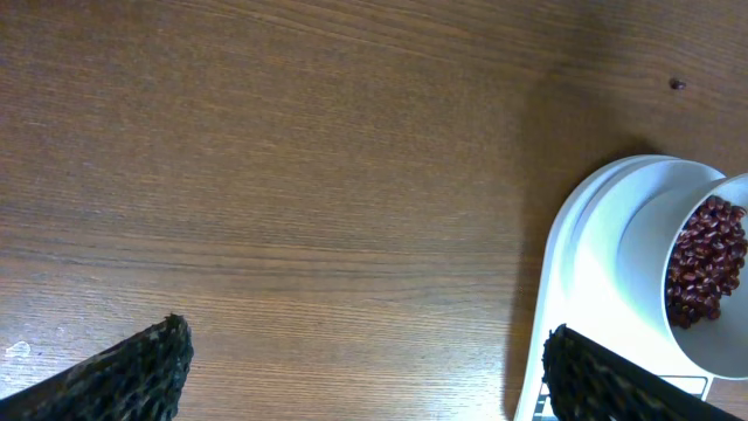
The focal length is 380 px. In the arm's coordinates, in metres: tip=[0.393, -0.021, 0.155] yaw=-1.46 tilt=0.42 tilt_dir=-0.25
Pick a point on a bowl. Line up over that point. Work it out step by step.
Bowl: at (713, 343)
Spot straight below the gripper: (335, 244)
Error right in the image ≈ 0.241 m
Error up in the image ≈ -0.061 m
Image right, in the arm's axes = (cos(yaw), sin(yaw)) = (cos(-1.46), sin(-1.46)) = (0.111, -0.994)
Image up, in the arm's axes = (-sin(yaw), cos(yaw)) = (0.994, 0.111)
Move = error right × image right + error up × image up = 0.241 × (0.111, -0.994) + (-0.061) × (0.994, 0.111) = (-0.034, -0.246) m
Goal = tip + move = (0.393, -0.021) + (-0.034, -0.246) = (0.359, -0.267) m
Distance to move = √((-0.034)² + (-0.246)²) = 0.248 m
Lined up before moving (within 0.02 m)? 0.248 ≥ 0.02, so no
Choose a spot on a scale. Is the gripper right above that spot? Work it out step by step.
Scale: at (582, 302)
Spot straight below the gripper: (335, 244)
Error right in the image ≈ 0.163 m
Error up in the image ≈ -0.037 m
Image right, in the arm's axes = (cos(yaw), sin(yaw)) = (cos(-1.46), sin(-1.46)) = (0.111, -0.994)
Image up, in the arm's axes = (-sin(yaw), cos(yaw)) = (0.994, 0.111)
Move = error right × image right + error up × image up = 0.163 × (0.111, -0.994) + (-0.037) × (0.994, 0.111) = (-0.019, -0.166) m
Goal = tip + move = (0.393, -0.021) + (-0.019, -0.166) = (0.374, -0.187) m
Distance to move = √((-0.019)² + (-0.166)²) = 0.167 m
Lined up (within 0.02 m)? 0.167 ≥ 0.02, so no
